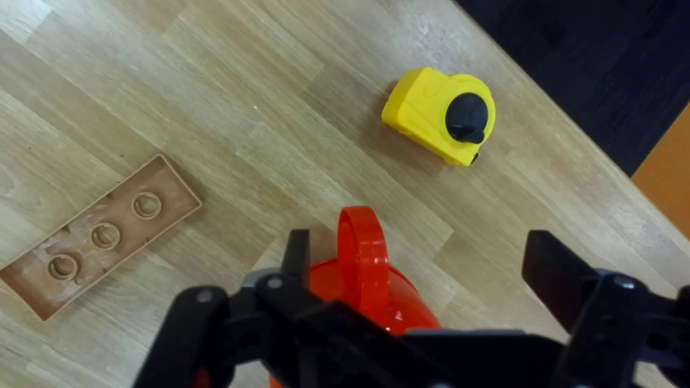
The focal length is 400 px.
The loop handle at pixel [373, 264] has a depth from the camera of 19 centimeters.
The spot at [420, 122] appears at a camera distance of 24 centimeters.
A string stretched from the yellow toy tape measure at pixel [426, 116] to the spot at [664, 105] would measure 136 centimeters.
